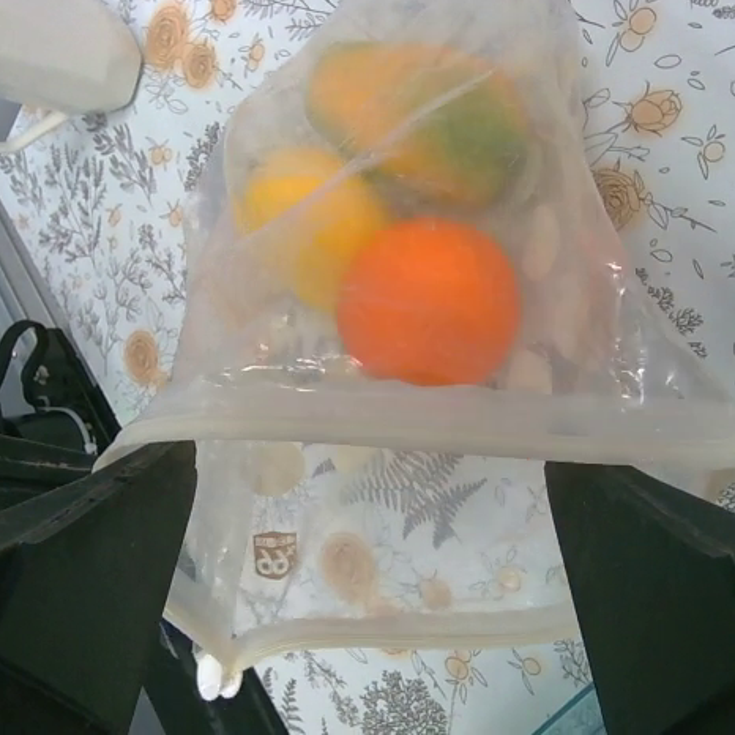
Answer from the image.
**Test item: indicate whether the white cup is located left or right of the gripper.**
left

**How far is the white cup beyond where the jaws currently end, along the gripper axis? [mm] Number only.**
291

